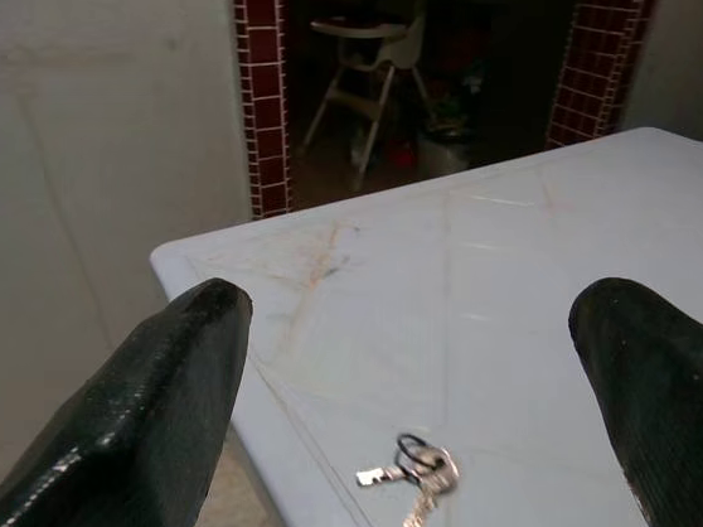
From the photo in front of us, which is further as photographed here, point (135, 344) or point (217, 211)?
point (217, 211)

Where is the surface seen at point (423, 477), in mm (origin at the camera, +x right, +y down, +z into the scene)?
(38, 114, 270)

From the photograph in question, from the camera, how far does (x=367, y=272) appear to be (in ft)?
1.44

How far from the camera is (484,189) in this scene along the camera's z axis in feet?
1.93

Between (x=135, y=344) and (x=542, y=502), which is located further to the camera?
(x=542, y=502)

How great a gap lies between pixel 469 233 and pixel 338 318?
183 millimetres

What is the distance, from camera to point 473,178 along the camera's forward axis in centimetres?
61.6

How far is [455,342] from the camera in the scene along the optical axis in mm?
363

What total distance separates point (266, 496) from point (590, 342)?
219 mm

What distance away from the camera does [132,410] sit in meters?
0.06

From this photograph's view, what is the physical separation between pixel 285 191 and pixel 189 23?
299 millimetres

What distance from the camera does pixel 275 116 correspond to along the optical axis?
85.7 cm

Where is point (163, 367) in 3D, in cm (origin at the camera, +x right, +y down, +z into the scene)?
(-2.5, 1.4, 6.8)

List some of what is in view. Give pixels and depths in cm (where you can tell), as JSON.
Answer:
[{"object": "keys", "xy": [415, 469], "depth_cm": 27.4}, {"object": "white high chair", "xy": [374, 66]}]

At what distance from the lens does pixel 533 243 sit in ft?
1.59

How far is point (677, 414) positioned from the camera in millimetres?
69

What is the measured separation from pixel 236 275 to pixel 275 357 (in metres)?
0.11

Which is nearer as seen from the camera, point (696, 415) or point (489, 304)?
point (696, 415)
